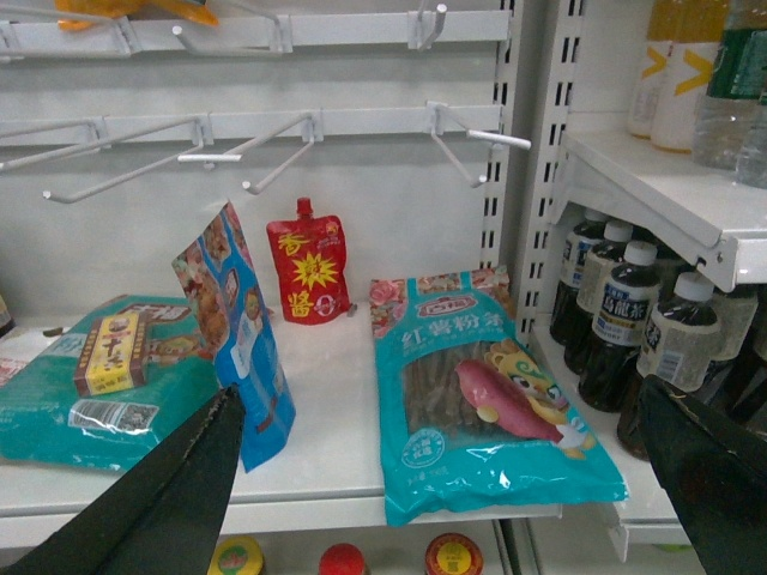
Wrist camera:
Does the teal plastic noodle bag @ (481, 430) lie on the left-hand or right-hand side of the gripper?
Right!
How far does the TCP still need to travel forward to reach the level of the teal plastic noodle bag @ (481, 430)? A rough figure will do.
0.24 m in the pointing direction.
